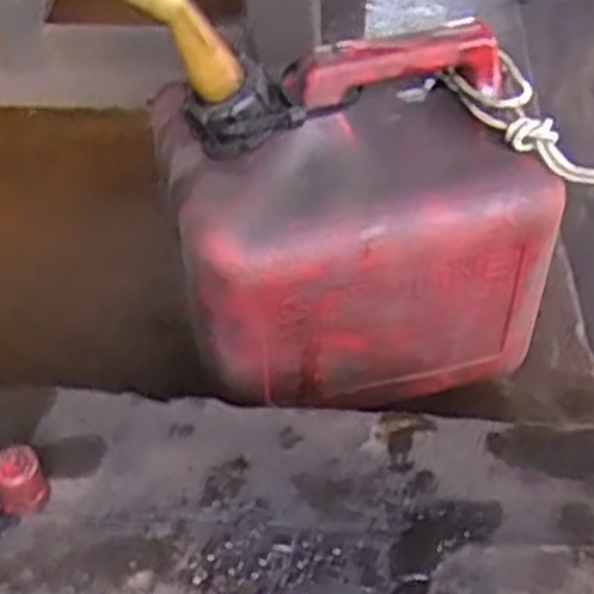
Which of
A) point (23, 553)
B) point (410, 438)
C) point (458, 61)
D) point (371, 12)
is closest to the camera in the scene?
point (23, 553)

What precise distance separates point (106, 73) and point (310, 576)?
0.664 metres

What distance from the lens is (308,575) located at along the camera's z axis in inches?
18.71

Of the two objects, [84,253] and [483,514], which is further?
[84,253]

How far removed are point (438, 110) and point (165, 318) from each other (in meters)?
0.289

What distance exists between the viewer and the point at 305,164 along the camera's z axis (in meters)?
0.573

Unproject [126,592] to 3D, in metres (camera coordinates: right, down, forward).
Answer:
(-0.086, 0.149, 0.467)

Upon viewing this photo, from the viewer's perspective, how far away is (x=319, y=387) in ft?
2.102

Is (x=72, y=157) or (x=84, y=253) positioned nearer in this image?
(x=84, y=253)

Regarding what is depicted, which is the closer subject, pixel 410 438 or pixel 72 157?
pixel 410 438

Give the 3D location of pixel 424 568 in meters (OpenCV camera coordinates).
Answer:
(0.065, 0.139, 0.480)

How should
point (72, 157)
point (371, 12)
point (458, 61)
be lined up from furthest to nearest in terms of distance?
point (371, 12)
point (72, 157)
point (458, 61)

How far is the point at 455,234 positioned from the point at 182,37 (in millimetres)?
197

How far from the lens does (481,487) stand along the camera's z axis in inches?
19.98

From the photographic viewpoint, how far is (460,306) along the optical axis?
615 mm

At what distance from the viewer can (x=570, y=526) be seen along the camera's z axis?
0.497 m

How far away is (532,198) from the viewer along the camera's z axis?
1.929 feet

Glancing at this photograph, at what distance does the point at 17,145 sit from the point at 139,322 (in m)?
0.315

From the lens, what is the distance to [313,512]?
0.500 m

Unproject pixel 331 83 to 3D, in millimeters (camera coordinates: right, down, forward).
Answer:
(21, -129, 576)

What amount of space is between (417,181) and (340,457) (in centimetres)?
17.9

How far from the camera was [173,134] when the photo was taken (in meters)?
0.624

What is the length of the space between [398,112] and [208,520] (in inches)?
11.33
